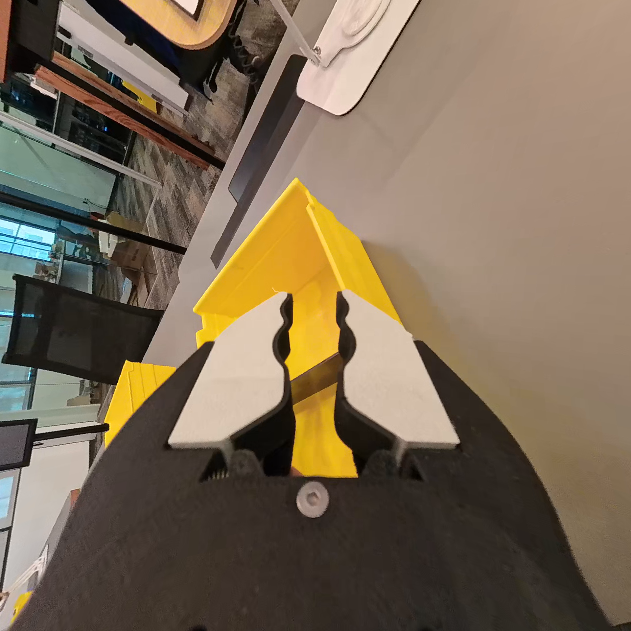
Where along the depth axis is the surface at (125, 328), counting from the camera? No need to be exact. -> Approximately 103cm.
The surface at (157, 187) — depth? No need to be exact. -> Approximately 355cm.
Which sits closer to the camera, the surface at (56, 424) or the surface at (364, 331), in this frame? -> The surface at (364, 331).
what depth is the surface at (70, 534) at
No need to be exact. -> Approximately 5cm.
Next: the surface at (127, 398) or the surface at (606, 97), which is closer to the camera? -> The surface at (606, 97).
